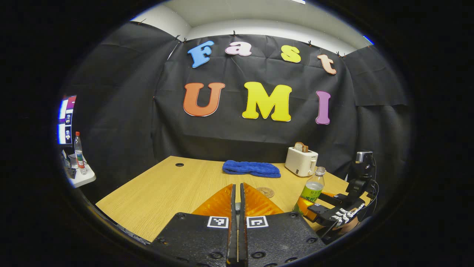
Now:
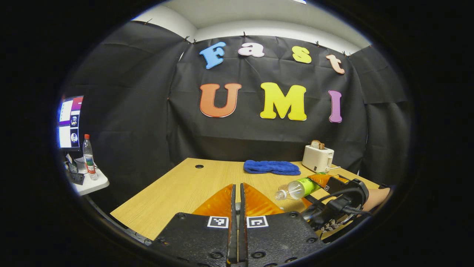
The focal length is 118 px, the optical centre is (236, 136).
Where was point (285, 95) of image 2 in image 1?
[269, 94]
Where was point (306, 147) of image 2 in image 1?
[289, 149]
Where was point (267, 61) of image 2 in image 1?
[254, 60]
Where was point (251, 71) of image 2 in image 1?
[236, 70]
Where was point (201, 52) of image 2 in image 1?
[189, 51]
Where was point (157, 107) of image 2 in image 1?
[143, 106]
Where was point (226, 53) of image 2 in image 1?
[213, 52]
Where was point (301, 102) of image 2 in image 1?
[285, 102]
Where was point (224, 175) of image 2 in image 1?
[201, 175]
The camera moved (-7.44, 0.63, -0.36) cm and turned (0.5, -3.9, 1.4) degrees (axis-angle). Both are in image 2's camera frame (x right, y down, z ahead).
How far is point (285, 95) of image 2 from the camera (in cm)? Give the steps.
In image 1: (269, 94)
Lens distortion: too large to triangulate
Depth ≈ 74.6 cm
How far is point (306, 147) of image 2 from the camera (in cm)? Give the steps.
In image 1: (289, 149)
Lens distortion: too large to triangulate
Depth ≈ 68.7 cm
